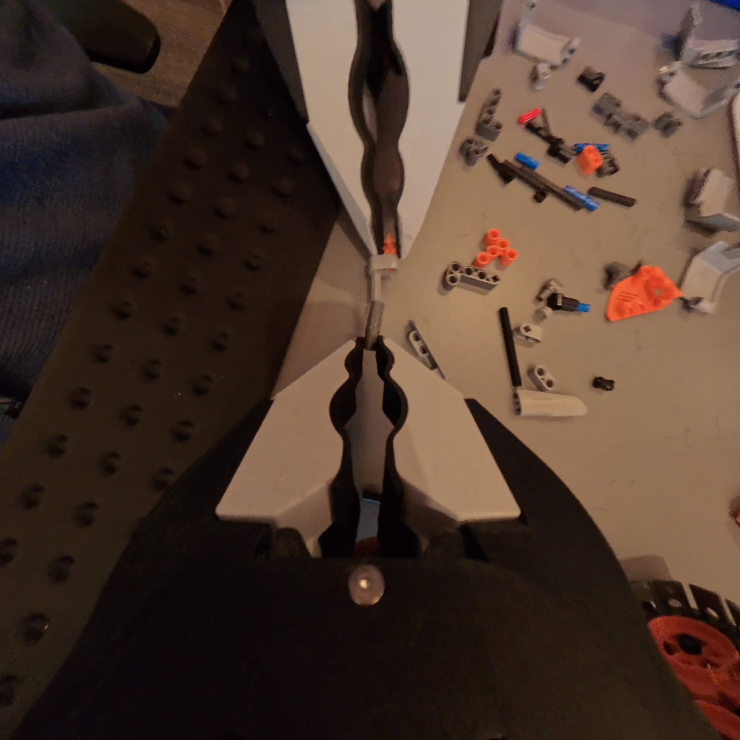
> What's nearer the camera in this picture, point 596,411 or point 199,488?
Measured from the camera, the closer of point 596,411 and point 199,488 is point 199,488.
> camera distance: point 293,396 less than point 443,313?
Yes.
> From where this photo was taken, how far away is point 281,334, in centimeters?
The picture puts point 281,334 at a depth of 15.9 centimeters.
